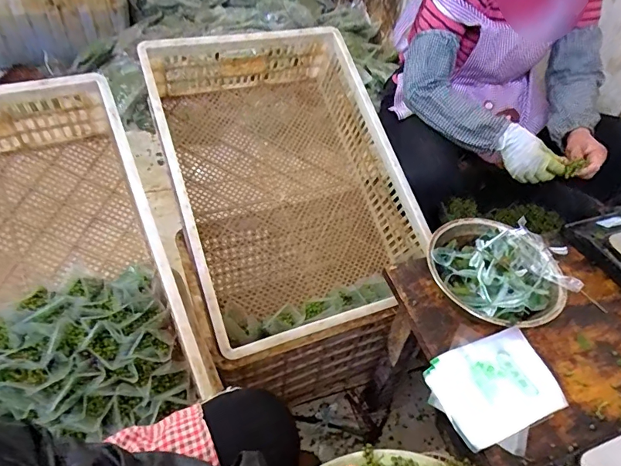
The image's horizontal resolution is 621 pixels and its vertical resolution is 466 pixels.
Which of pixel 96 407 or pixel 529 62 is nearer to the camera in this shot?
pixel 96 407

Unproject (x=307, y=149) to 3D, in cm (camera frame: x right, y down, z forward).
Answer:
(-0.9, -21.0, 107.4)

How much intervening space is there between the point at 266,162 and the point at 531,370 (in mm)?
698

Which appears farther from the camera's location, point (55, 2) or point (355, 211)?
point (55, 2)

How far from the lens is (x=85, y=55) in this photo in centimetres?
177.3

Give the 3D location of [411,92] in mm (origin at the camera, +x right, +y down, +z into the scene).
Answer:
(208, -291, 888)

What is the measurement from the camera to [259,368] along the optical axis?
2.482 ft

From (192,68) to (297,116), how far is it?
289mm

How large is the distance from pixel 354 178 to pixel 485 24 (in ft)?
1.354

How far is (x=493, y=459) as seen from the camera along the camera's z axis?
486mm

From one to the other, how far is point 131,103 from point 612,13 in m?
1.460

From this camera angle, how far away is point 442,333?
606mm

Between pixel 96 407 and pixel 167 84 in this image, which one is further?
pixel 167 84

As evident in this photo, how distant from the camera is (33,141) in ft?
2.660

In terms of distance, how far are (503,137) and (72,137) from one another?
0.843m

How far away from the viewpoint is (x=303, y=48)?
1000 mm

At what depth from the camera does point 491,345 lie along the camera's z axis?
22.64 inches

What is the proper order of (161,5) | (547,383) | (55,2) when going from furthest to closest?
(161,5)
(55,2)
(547,383)

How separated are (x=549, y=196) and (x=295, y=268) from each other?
0.696m

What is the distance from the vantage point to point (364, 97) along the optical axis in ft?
3.134

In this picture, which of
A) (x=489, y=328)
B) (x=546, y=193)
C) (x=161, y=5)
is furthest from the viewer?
(x=161, y=5)

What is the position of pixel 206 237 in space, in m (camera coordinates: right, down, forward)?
(-0.220, 0.009, 0.910)

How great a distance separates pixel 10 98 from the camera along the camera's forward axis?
70.5 cm
